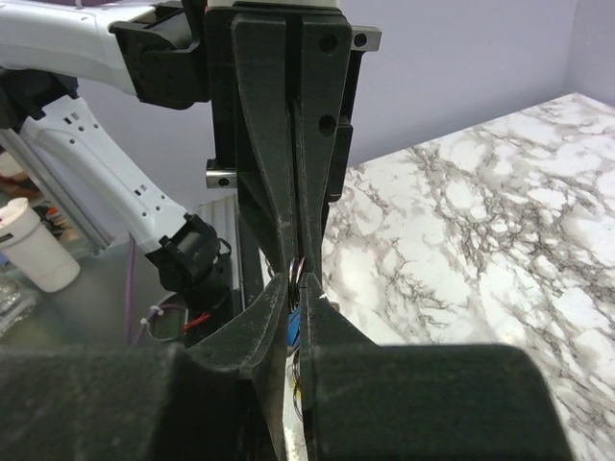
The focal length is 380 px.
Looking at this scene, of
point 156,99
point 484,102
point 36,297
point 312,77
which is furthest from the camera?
point 484,102

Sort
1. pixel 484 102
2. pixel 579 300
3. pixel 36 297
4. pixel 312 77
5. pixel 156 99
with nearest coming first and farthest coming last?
pixel 312 77 → pixel 156 99 → pixel 579 300 → pixel 36 297 → pixel 484 102

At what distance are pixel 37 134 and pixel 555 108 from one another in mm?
875

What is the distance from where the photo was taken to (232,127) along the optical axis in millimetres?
191

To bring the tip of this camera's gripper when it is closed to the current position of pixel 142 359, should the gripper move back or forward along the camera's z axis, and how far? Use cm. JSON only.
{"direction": "back", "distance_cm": 11.3}

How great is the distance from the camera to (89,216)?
74.9 cm

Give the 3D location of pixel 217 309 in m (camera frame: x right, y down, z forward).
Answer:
(-0.138, 0.115, 0.562)

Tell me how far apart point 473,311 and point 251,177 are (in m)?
0.370

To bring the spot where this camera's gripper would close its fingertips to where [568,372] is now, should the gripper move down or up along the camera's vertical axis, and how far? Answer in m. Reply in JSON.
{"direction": "down", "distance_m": 0.122}

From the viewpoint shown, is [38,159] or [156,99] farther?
[38,159]

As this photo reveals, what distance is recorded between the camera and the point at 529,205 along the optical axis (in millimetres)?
567

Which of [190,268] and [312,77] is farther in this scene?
[190,268]

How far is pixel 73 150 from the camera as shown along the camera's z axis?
1.371ft

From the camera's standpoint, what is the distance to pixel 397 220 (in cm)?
61.8

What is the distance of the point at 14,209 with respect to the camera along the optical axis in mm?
646

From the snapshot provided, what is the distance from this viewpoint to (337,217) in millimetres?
666

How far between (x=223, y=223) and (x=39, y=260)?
33.0cm

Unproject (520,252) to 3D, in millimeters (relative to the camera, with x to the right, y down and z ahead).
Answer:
(284, 26, 506)

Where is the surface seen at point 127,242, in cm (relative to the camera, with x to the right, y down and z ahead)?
(-38.1, 2.1, 78.4)

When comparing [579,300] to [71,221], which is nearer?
[579,300]

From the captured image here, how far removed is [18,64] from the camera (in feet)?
1.141

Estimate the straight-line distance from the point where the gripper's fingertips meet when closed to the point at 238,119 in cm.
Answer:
8.4

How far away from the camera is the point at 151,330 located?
0.573 metres

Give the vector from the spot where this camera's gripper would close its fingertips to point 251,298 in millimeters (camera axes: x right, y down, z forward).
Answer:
(-83, 80, 427)

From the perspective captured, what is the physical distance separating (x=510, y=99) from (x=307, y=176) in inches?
32.02

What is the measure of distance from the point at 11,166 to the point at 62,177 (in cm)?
171.9

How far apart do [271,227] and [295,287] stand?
46mm
